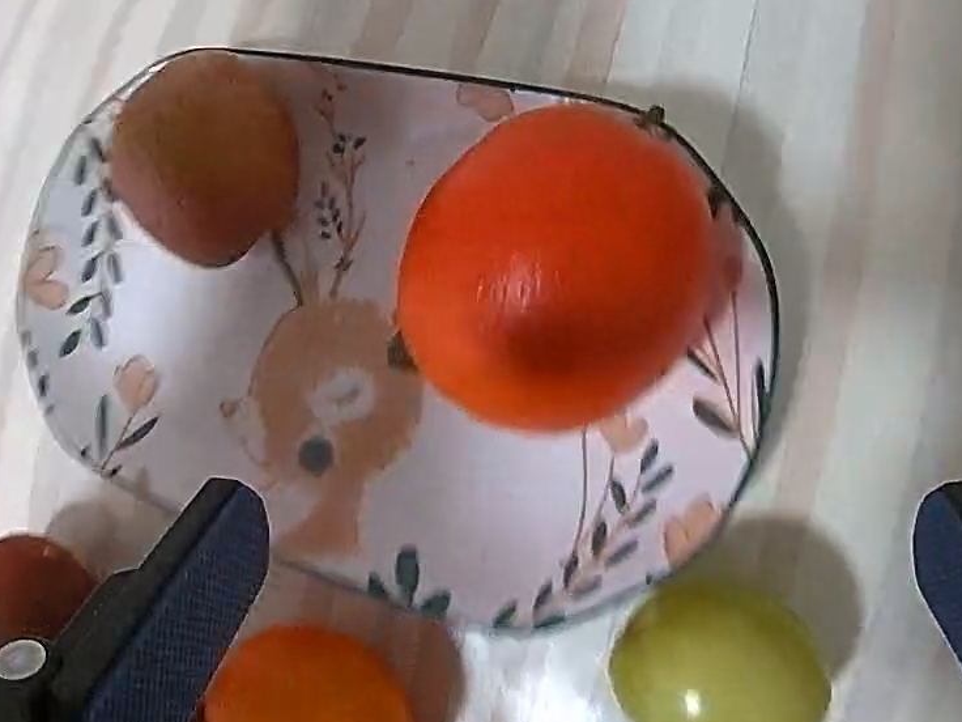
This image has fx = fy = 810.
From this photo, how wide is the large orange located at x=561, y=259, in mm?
I'd estimate 84 mm.
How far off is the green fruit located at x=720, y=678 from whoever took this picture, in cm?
Depth: 18.3 cm.
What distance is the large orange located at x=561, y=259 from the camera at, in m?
It's 0.180 m away.
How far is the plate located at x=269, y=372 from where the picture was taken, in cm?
It's roughly 26.2 cm from the lens.
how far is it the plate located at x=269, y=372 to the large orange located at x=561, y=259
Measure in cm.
13.7 cm or so.
